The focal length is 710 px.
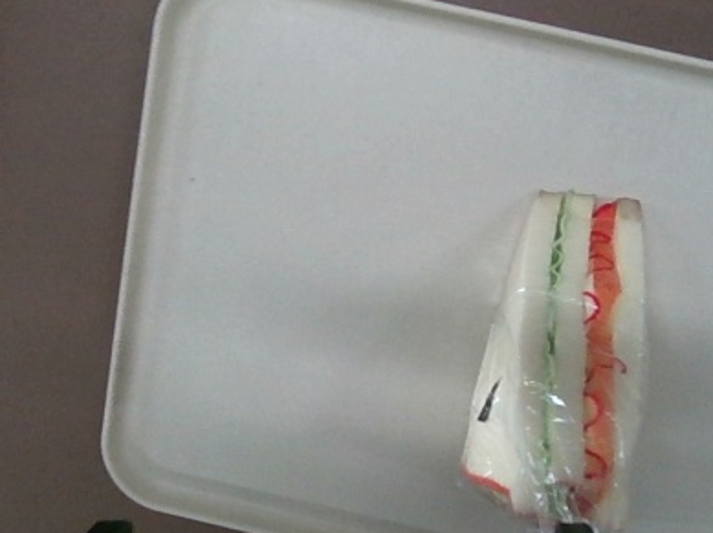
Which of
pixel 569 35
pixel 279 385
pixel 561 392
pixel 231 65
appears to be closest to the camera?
pixel 561 392

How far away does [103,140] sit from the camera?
0.35 m

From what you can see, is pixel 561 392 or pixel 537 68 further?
pixel 537 68

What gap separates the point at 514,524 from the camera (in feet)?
1.13

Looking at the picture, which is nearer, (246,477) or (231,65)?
(231,65)

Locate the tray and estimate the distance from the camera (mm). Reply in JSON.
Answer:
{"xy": [288, 130], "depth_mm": 331}

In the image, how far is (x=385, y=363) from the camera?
0.34m

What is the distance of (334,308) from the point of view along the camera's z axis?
341 millimetres

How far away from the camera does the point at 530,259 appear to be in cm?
27.8

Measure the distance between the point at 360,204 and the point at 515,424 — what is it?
0.13m

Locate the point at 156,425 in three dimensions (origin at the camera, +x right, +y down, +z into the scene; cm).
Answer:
(-10.1, 8.2, 36.5)

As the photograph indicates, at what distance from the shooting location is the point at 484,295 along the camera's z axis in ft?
1.08

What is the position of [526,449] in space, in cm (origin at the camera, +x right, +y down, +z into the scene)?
(6.3, 6.7, 25.5)

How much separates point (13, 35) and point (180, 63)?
0.267ft

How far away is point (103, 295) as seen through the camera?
0.36 meters

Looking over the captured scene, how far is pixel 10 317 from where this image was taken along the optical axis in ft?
1.21

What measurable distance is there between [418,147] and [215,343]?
137 mm

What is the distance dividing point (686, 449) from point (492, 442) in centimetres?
12.3
